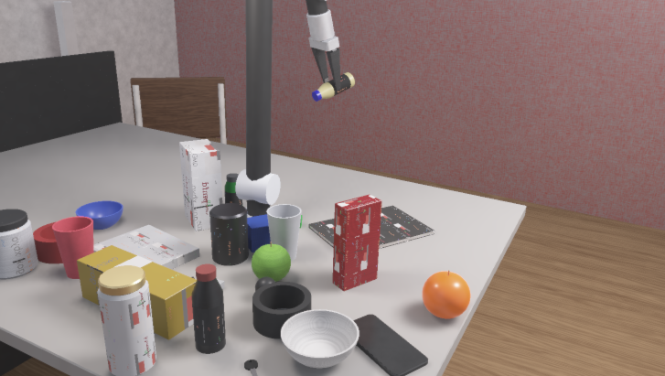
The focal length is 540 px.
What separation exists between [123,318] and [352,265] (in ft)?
1.36

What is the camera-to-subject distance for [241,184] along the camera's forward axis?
3.990 ft

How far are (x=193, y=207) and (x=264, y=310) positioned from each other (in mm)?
433

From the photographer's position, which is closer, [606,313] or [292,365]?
[292,365]

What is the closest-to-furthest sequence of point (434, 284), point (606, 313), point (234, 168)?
point (434, 284), point (234, 168), point (606, 313)

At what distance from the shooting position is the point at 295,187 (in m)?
1.52

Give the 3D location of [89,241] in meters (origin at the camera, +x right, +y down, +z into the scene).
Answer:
(-0.456, 0.099, 1.030)

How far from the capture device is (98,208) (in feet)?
4.22

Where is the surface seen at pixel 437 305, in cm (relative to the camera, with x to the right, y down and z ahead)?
(17.9, 19.9, 91.1)

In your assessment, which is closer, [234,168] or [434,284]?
[434,284]

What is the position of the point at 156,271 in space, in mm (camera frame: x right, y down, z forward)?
(-298, 141, 927)

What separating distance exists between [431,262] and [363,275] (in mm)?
177

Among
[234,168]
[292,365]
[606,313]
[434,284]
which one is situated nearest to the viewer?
[292,365]

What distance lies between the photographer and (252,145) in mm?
1186

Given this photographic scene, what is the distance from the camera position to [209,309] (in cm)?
81.9

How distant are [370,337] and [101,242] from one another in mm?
613

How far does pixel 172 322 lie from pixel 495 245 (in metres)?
0.71

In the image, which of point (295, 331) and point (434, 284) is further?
point (434, 284)

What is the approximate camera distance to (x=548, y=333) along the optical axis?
2.16m

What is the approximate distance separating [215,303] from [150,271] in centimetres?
17.3

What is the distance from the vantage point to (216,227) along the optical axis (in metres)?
1.07

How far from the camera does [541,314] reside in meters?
2.29

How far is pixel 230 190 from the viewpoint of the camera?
4.320ft
